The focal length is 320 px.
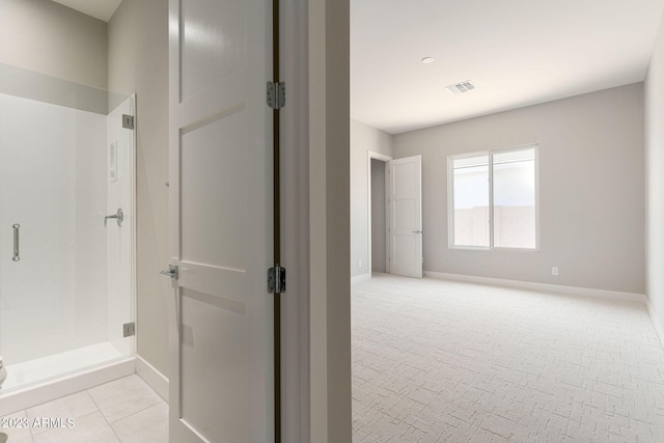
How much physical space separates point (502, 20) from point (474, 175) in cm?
326

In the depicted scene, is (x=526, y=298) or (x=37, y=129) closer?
(x=37, y=129)

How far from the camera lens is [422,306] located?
4.11m

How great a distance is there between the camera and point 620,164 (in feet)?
14.1

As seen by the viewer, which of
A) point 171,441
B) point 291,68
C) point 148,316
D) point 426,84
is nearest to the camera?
point 291,68

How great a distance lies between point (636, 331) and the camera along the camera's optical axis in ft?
10.3

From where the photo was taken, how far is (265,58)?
1.04m

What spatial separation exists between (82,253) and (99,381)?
1053mm

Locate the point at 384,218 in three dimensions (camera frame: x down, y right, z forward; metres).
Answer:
(-0.07, 1.17, 7.07)

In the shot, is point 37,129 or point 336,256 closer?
point 336,256

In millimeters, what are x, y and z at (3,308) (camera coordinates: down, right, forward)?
(623, -2346, 2254)

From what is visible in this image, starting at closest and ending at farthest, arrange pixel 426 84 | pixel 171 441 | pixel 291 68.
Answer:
pixel 291 68
pixel 171 441
pixel 426 84

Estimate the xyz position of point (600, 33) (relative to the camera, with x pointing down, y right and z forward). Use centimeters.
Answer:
(-185, 264, 311)

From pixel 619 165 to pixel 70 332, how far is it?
6505 millimetres

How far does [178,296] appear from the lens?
1.52 m

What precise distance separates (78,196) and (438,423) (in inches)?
122

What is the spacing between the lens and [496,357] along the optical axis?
8.49ft

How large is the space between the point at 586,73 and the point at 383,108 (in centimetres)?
266

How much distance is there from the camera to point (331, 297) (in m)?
1.11

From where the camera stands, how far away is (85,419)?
1.78 meters

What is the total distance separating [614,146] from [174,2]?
545cm

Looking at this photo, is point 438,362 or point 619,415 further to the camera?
point 438,362

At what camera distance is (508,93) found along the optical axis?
458 cm
